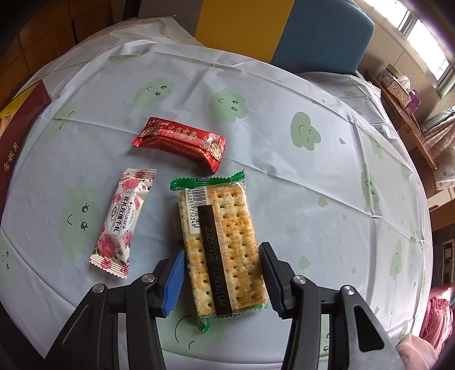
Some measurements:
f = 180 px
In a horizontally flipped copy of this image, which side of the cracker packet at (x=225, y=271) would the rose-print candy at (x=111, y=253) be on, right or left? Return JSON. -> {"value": "right"}
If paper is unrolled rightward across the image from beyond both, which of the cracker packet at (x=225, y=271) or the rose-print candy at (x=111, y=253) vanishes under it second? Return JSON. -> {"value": "the cracker packet"}
